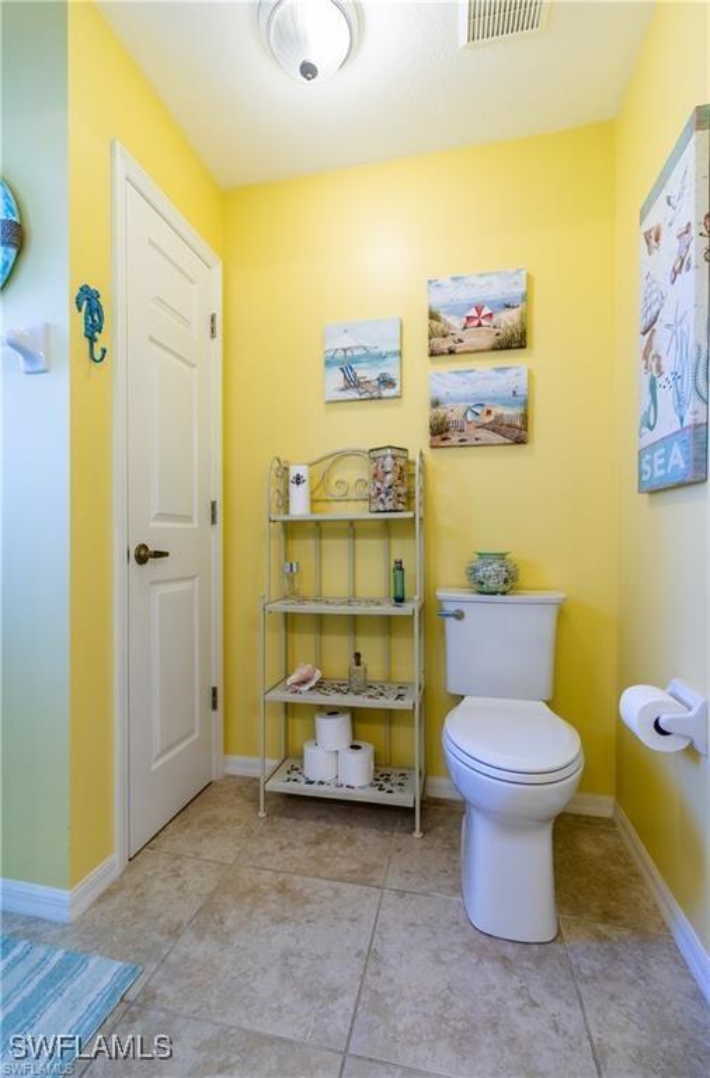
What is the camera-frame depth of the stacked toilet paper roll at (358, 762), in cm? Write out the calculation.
Edge pixels: (355, 741), (355, 789)
Actual size parallel to the image plane ≈ 16.8 cm
Size in the image = 789 − 741 = 48 px
Focal length ≈ 460 px
Depth = focal length × actual size / size in the image = 460 × 16.8 / 48 = 161.0 cm
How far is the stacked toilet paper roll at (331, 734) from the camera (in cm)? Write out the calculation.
Edge pixels: (336, 711), (336, 752)
Actual size parallel to the image plane ≈ 15.0 cm
Size in the image = 752 − 711 = 41 px
Depth = focal length × actual size / size in the image = 460 × 15.0 / 41 = 168.3 cm
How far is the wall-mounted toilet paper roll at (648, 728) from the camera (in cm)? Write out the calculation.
Edge pixels: (625, 688), (686, 749)
Actual size parallel to the image plane ≈ 19.8 cm
Size in the image = √((686 − 625)² + (749 − 688)²) = 86 px
Depth = focal length × actual size / size in the image = 460 × 19.8 / 86 = 105.9 cm
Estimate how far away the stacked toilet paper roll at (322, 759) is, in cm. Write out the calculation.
Edge pixels: (314, 740), (314, 783)
Actual size parallel to the image plane ≈ 15.2 cm
Size in the image = 783 − 740 = 43 px
Depth = focal length × actual size / size in the image = 460 × 15.2 / 43 = 162.6 cm
